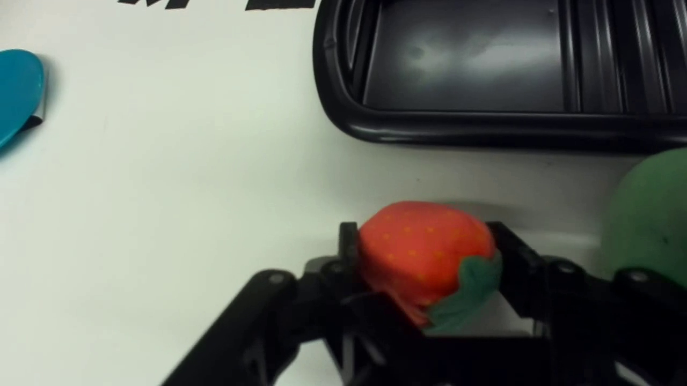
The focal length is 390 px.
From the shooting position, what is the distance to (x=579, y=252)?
161mm

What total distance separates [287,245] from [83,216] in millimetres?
126

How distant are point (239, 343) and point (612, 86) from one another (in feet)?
0.65

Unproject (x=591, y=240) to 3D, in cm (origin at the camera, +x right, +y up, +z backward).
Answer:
(10.1, -1.9, -16.2)

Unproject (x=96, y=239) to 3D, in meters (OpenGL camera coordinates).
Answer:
(-0.136, -0.025, -0.216)

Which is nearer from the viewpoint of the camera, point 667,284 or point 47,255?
point 667,284

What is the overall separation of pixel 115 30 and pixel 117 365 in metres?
0.23

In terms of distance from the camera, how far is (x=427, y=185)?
186 millimetres

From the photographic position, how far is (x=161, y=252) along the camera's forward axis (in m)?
0.20

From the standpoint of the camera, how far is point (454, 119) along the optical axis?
16.1 centimetres

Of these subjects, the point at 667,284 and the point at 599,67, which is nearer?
the point at 667,284

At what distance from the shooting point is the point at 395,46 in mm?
223

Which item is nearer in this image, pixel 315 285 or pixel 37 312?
pixel 315 285

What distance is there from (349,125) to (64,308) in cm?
17.5

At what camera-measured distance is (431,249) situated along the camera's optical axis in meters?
0.13

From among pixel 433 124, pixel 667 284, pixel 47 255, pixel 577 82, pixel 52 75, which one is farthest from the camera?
pixel 52 75

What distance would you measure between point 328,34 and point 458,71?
7.1 centimetres

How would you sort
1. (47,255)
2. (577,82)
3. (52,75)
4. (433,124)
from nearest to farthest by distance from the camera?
(433,124)
(577,82)
(47,255)
(52,75)

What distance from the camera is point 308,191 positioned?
7.83 inches

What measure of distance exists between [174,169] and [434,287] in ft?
0.54

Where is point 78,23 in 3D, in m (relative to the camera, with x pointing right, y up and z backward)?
(-0.199, 0.127, -0.294)

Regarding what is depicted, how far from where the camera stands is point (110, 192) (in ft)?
0.74

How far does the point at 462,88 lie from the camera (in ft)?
0.67
